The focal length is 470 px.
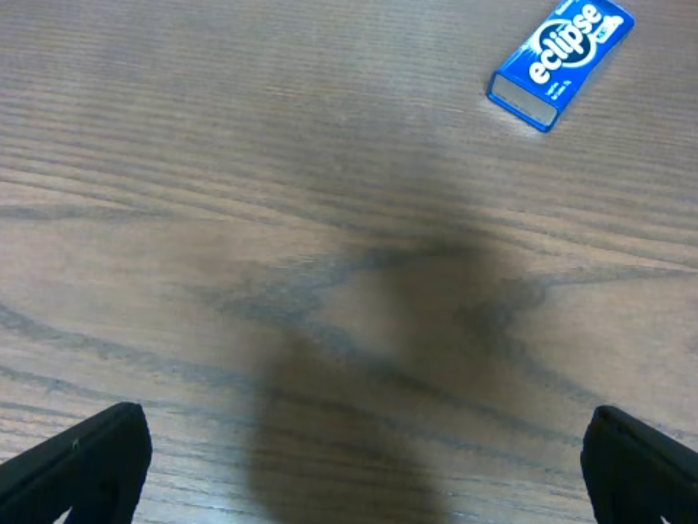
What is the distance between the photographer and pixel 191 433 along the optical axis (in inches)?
7.52

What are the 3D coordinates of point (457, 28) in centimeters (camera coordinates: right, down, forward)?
(6.2, -13.3, 26.6)

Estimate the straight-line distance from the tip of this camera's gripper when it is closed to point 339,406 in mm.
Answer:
101

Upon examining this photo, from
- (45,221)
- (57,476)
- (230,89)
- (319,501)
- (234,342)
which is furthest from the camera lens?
(230,89)

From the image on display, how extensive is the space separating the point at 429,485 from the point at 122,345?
0.140 m

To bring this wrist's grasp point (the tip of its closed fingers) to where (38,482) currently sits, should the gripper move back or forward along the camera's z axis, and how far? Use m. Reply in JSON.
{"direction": "back", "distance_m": 0.027}

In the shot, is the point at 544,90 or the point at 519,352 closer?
the point at 519,352

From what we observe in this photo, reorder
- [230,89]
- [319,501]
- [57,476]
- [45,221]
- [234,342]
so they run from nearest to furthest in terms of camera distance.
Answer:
[57,476]
[319,501]
[234,342]
[45,221]
[230,89]

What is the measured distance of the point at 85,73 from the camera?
0.854 feet

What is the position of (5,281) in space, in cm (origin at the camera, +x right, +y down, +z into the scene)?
(-15.6, 0.9, 21.7)

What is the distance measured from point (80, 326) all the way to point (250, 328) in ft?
0.245

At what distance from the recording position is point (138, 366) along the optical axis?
0.201m

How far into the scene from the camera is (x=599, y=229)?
8.57 inches

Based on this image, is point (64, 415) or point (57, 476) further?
point (64, 415)

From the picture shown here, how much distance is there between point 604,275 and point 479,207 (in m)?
0.064

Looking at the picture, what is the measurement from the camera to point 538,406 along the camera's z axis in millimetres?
190

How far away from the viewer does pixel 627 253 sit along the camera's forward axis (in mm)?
213

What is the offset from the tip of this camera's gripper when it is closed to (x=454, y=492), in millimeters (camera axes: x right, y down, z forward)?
(39, 55, 84)

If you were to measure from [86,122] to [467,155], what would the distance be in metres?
0.197

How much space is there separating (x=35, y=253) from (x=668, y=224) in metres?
0.297

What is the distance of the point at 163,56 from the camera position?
0.264m

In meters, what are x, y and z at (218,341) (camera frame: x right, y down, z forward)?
(-0.056, 0.034, 0.204)

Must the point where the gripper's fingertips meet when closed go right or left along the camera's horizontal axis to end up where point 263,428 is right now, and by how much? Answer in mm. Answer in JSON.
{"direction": "left", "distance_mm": 36}

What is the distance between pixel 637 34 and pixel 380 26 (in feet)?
0.481

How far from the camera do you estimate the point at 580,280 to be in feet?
0.685

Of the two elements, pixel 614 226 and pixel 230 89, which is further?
pixel 230 89

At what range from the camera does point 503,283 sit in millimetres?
210
